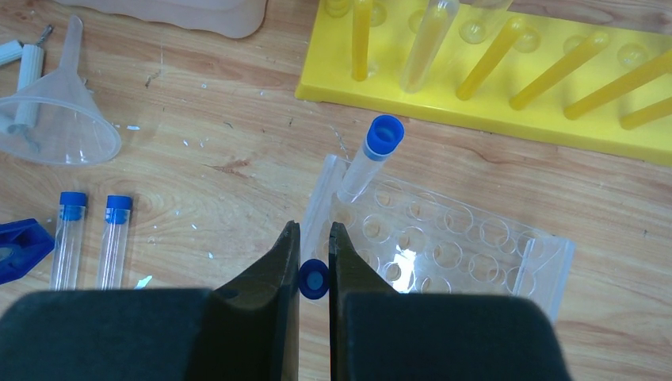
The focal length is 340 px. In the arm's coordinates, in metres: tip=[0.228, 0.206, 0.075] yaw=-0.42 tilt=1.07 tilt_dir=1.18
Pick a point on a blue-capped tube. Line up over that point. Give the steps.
Blue-capped tube: at (314, 279)
Where the gripper would land: (328, 240)
Offset right in the picture ≈ 0.001 m
Offset up in the picture ≈ -0.018 m
Picture right, in the arm's axes = (cos(yaw), sin(yaw)) = (cos(-0.42), sin(-0.42)) = (0.913, -0.408)
Picture up, in the arm's axes = (-sin(yaw), cos(yaw)) = (0.408, 0.913)
Move = offset right * picture right + offset up * picture up = 0.001 * (0.913, -0.408) + (-0.018) * (0.408, 0.913) = (-0.006, -0.017) m
Target = tip + move = (0.228, 0.206) + (-0.006, -0.017) = (0.222, 0.189) m
Length of the move = sqrt((-0.006)^2 + (-0.017)^2) = 0.018 m
Lined up before the move (within 0.02 m)? 0.018 < 0.02, so yes
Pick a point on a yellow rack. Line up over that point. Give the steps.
Yellow rack: at (555, 103)
Where the gripper would land: (328, 240)
Offset right in the picture ≈ 0.136 m
Offset up in the picture ≈ 0.080 m
Picture right, in the arm's axes = (cos(yaw), sin(yaw)) = (cos(-0.42), sin(-0.42)) = (0.913, -0.408)
Picture up, in the arm's axes = (-sin(yaw), cos(yaw)) = (0.408, 0.913)
Move = offset right * picture right + offset up * picture up = 0.136 * (0.913, -0.408) + 0.080 * (0.408, 0.913) = (0.157, 0.018) m
Target = tip + move = (0.228, 0.206) + (0.157, 0.018) = (0.385, 0.224) m
Length of the move = sqrt(0.157^2 + 0.018^2) = 0.158 m
Lined up before the move (within 0.02 m)? 0.158 >= 0.02, so no
